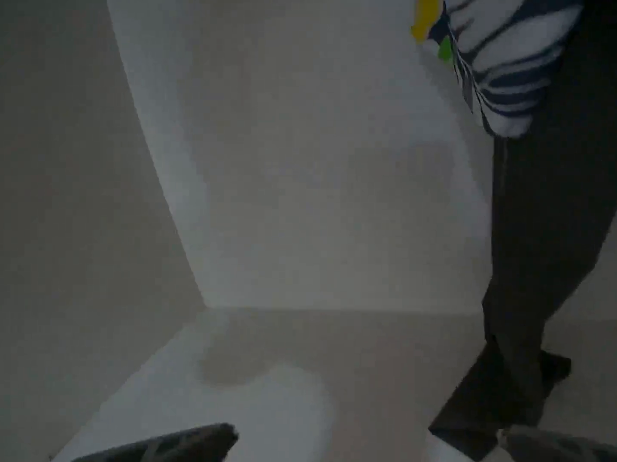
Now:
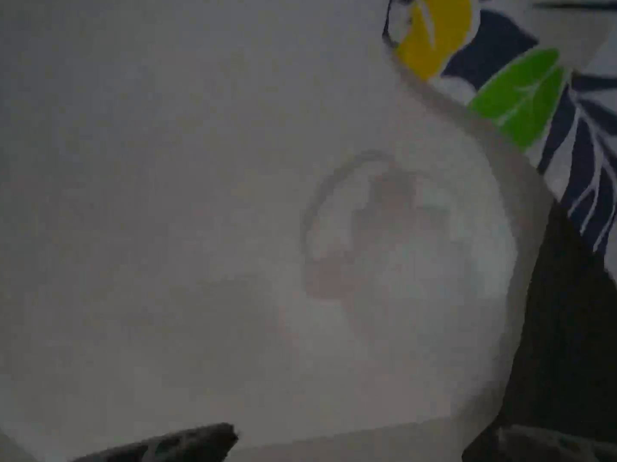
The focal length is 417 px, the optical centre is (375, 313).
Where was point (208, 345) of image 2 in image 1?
[397, 190]
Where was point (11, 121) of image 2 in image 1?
out of view
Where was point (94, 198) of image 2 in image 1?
[369, 55]
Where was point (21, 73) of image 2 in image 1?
out of view
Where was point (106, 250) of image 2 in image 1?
[360, 95]
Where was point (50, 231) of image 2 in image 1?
[326, 73]
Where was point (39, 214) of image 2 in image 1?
[324, 59]
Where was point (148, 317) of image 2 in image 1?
[364, 156]
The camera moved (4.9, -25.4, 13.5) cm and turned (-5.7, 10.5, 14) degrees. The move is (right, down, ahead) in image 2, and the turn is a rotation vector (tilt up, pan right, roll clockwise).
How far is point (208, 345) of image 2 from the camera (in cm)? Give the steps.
Match in image 1: (397, 190)
Lens distortion: small
With the camera's turn undone = (397, 190) rotated by (5.7, -10.5, -14) degrees = (283, 149)
Parallax in y = 149 - 345 = -196 px
Pixels from centre = 149 - 313 = -164 px
Depth = (focal length × move down - pixels from centre × move ahead) / parallax = (417 × (-25.4) - (-164) × 13.5) / (-196) = (-10591.8 - (-2214)) / (-196) = -8377.8 / (-196) = 42.7 cm
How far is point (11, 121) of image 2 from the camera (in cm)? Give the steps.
Match in image 1: out of view, so can't triangulate
Depth ≈ 26.3 cm
